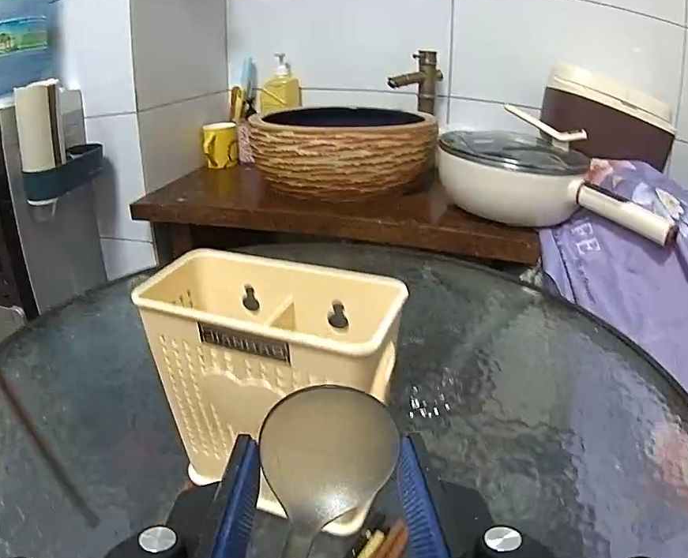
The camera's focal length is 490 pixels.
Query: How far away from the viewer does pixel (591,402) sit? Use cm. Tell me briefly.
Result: The depth of pixel (591,402) is 41.1 centimeters.
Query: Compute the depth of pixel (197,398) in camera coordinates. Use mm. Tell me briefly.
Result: Pixel (197,398) sits 276 millimeters from the camera.
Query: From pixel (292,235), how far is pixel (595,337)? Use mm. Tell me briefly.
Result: Going straight from pixel (292,235) to pixel (595,337) covers 610 millimeters.
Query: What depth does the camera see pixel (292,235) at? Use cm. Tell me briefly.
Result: The depth of pixel (292,235) is 95.2 centimeters.
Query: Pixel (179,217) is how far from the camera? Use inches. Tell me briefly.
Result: In this image, the depth of pixel (179,217) is roughly 36.5 inches.
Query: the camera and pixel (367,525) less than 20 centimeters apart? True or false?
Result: false
